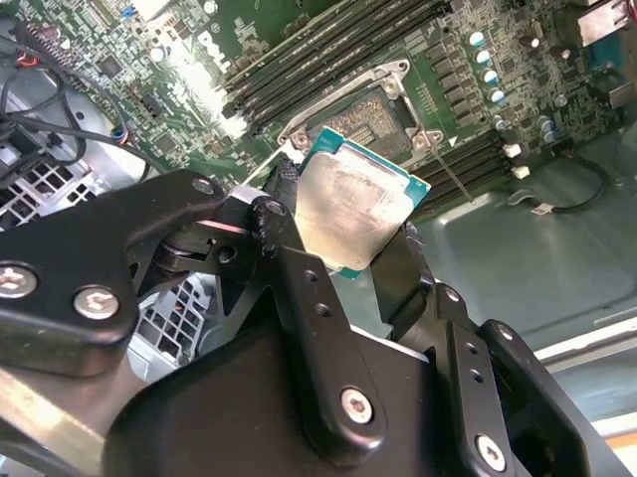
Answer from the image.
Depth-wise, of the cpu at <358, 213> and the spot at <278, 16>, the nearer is the cpu at <358, 213>.
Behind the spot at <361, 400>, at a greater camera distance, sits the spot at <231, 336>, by 3.1cm.
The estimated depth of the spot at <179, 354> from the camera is 32.3cm.
